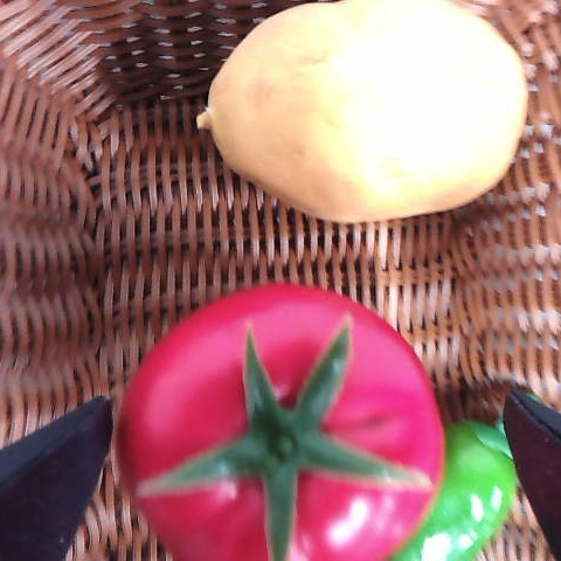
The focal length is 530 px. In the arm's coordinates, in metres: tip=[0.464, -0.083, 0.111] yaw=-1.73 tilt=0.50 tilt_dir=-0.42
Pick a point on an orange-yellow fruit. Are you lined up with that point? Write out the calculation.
Orange-yellow fruit: pixel (378, 105)
Spot straight below the gripper: (314, 408)
Error right in the picture ≈ 0.016 m
Error up in the picture ≈ 0.075 m
Picture right, in the arm's axes = (cos(yaw), sin(yaw)) = (cos(-1.73), sin(-1.73)) = (-0.159, -0.987)
Picture up, in the arm's axes = (-sin(yaw), cos(yaw)) = (0.987, -0.159)
Move = error right × picture right + error up × picture up = 0.016 × (-0.159, -0.987) + 0.075 × (0.987, -0.159) = (0.071, -0.028) m
Goal = tip + move = (0.464, -0.083) + (0.071, -0.028) = (0.535, -0.111) m
Length of the move = √(0.071² + (-0.028)²) = 0.076 m
Lined up (within 0.02 m)? 0.076 ≥ 0.02, so no
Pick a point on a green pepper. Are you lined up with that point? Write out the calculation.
Green pepper: pixel (465, 496)
Spot straight below the gripper: (314, 408)
Error right in the picture ≈ 0.052 m
Error up in the picture ≈ -0.032 m
Picture right, in the arm's axes = (cos(yaw), sin(yaw)) = (cos(-1.73), sin(-1.73)) = (-0.159, -0.987)
Picture up, in the arm's axes = (-sin(yaw), cos(yaw)) = (0.987, -0.159)
Move = error right × picture right + error up × picture up = 0.052 × (-0.159, -0.987) + (-0.032) × (0.987, -0.159) = (-0.040, -0.046) m
Goal = tip + move = (0.464, -0.083) + (-0.040, -0.046) = (0.424, -0.129) m
Length of the move = √((-0.040)² + (-0.046)²) = 0.061 m
Lined up (within 0.02 m)? 0.061 ≥ 0.02, so no
